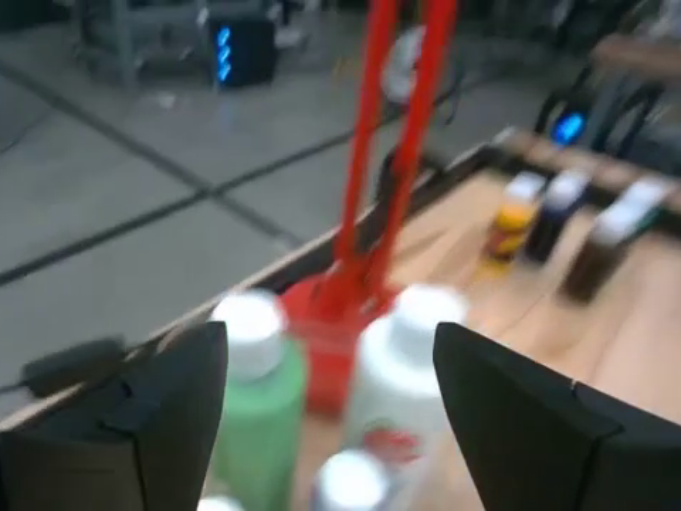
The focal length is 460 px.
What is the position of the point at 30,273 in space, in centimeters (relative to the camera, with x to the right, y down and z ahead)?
(-117.8, 6.7, 163.5)

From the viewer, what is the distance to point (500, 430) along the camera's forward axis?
3.23 inches

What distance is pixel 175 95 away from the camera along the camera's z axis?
3.301 m

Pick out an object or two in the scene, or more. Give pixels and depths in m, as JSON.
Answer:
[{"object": "green bottle", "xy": [261, 376], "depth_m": 0.179}, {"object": "white bottle", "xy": [412, 354], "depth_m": 0.194}]

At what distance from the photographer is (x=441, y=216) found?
0.590 meters

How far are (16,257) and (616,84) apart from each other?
2.368m

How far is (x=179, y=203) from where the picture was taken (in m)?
2.151

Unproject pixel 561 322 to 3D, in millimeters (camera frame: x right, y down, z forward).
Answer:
(207, 64, 452)

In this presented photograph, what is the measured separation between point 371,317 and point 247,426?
203mm

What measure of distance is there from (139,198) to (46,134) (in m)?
1.015

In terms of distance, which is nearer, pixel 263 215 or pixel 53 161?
pixel 263 215

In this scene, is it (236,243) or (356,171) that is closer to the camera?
(356,171)

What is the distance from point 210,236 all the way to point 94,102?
1.859 metres

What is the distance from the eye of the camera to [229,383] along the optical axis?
178 mm

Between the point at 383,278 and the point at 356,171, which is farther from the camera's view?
the point at 383,278

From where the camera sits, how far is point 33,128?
264.6 centimetres

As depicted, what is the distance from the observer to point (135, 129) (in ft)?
9.110

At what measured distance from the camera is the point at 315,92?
3.658 m
